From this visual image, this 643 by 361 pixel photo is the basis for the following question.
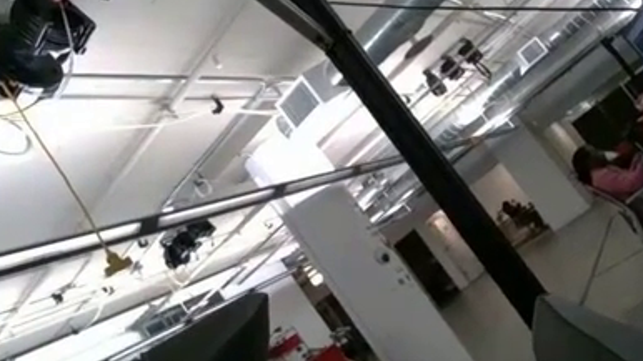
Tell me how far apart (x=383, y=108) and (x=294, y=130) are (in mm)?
3326

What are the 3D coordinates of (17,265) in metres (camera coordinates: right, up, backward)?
(-1.353, -0.383, -2.455)

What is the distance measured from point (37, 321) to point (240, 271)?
181.8 centimetres

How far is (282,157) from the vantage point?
4471 millimetres

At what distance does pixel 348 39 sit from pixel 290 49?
3.290 metres

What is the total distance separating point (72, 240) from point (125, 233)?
321 millimetres

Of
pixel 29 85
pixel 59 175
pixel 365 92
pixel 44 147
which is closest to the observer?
pixel 365 92

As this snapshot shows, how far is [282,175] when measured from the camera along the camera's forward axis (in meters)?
4.435

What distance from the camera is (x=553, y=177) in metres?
5.426

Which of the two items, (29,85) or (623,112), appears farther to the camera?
(623,112)

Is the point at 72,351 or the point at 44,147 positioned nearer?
the point at 44,147

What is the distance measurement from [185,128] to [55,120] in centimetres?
98.4

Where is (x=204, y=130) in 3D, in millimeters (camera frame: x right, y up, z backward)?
(-851, 357, -4046)

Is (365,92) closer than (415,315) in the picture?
Yes

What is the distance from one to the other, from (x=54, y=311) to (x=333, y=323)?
2542 millimetres

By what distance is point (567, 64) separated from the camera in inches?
210.87

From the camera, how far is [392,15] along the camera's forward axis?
12.063 ft

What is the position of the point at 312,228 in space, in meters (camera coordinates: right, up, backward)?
(-0.073, -0.418, -4.627)

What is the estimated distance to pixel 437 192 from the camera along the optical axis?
2.227 ft

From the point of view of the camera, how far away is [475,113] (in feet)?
18.143

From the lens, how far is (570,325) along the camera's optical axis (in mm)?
87

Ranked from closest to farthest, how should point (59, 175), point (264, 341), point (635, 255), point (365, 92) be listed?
point (264, 341)
point (365, 92)
point (59, 175)
point (635, 255)

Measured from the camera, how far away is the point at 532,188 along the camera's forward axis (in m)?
5.457
